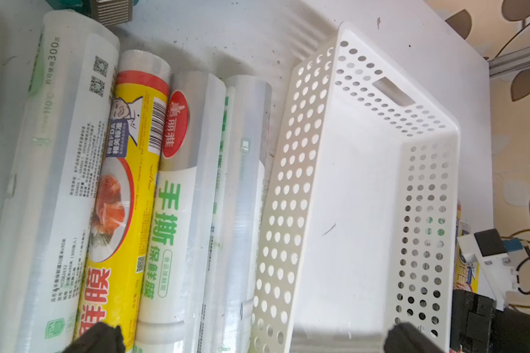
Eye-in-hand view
In the picture, would the basket @ (357, 245) be moved right or left to get to the outermost silvery roll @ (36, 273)? left
To end up at the basket @ (357, 245), does the outermost silvery roll have to move farther from the camera or closer to it? farther
